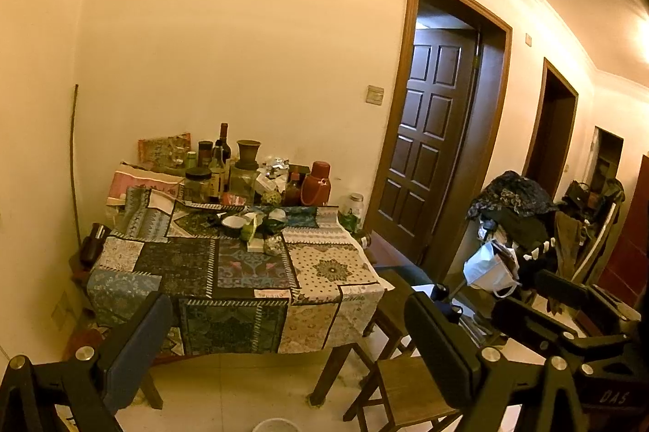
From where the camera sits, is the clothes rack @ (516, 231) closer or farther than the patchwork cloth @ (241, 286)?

farther

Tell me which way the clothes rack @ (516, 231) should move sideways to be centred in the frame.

left

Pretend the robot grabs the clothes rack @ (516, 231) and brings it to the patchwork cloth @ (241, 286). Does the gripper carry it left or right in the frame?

left

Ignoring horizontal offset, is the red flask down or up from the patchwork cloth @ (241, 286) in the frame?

up

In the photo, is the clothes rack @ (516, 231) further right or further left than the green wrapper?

right

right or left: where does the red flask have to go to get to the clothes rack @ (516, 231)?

right

